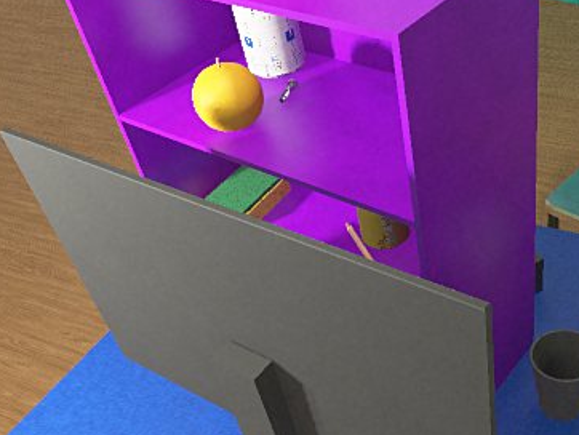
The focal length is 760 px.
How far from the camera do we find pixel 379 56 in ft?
2.935

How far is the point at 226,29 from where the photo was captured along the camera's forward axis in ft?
3.331

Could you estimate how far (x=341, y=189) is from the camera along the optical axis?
28.90 inches

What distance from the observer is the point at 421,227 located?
26.41 inches

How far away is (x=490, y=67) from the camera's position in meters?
0.679

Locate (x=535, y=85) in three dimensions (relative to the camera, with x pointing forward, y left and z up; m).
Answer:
(0.756, -0.247, 0.134)

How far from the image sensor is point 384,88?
87.0 cm

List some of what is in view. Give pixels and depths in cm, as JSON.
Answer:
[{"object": "monitor", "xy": [291, 367], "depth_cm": 66.9}, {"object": "cup", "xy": [565, 363], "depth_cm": 89.7}]

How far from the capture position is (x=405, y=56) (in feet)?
1.902

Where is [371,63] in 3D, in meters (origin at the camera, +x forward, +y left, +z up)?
(0.909, -0.098, 0.179)

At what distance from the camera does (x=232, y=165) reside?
1.088 metres
